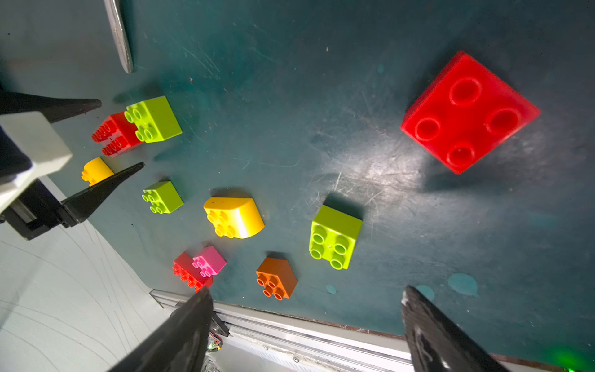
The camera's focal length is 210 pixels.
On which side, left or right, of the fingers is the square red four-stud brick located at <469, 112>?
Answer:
Right
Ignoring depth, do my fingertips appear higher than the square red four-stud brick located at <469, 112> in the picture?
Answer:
No
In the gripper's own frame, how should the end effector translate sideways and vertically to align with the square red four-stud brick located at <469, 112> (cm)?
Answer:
Right 6.3 cm, up 7.5 cm
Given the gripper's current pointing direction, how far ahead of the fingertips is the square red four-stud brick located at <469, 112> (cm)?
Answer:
1.9 cm
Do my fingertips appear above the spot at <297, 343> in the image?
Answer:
Yes
